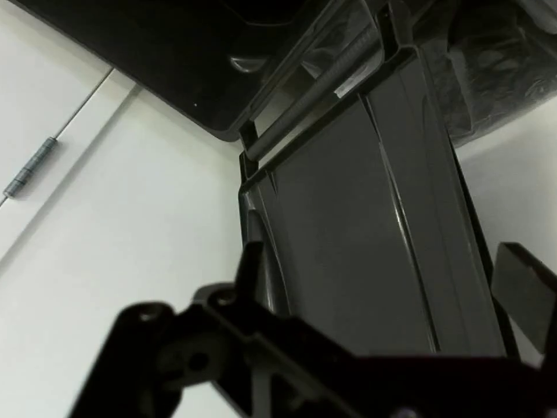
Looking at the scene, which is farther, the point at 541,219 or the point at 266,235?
the point at 266,235

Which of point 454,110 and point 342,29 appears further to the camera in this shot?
point 454,110

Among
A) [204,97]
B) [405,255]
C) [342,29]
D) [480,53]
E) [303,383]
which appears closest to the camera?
[303,383]

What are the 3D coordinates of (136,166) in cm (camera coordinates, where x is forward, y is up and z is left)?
(84.1, 8.3, 27.6)

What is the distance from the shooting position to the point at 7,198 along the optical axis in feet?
2.347

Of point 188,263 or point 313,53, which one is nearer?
point 313,53

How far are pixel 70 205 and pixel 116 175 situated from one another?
0.098 metres

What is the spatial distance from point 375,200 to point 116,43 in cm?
55.2

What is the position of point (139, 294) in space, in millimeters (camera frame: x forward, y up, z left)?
(786, -155, 252)

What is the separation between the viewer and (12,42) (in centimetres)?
77.8

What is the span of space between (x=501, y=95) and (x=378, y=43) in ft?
1.088

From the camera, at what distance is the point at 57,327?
712 millimetres

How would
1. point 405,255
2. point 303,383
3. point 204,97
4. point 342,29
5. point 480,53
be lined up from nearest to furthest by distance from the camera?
1. point 303,383
2. point 405,255
3. point 342,29
4. point 480,53
5. point 204,97

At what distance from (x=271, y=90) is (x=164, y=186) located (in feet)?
1.077

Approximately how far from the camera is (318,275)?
614mm

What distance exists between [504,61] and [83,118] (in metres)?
0.738

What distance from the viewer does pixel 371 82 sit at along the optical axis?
478mm

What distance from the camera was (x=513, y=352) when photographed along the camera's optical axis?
333 millimetres

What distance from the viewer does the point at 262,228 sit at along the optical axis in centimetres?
74.4

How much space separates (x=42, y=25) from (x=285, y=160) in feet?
1.777

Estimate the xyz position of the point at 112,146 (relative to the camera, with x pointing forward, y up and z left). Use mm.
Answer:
(828, 119, 315)

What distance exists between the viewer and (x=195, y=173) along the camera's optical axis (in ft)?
2.949

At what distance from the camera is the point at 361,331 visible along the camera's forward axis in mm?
528
